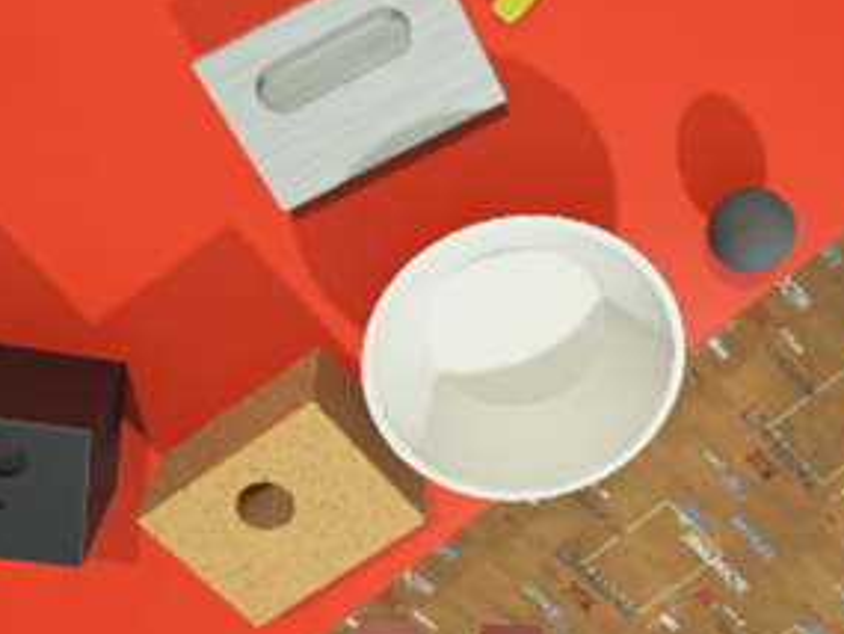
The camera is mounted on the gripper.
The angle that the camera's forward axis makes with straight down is 26 deg.
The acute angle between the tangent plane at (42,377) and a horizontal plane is 90 deg.
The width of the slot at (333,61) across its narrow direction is 22mm.
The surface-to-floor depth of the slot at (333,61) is 10mm.
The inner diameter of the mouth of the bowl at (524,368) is 137mm.
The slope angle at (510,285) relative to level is 0 deg.
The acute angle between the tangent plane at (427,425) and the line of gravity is 33 deg.
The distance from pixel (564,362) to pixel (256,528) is 167mm.
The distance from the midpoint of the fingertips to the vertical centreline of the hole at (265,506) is 190mm.
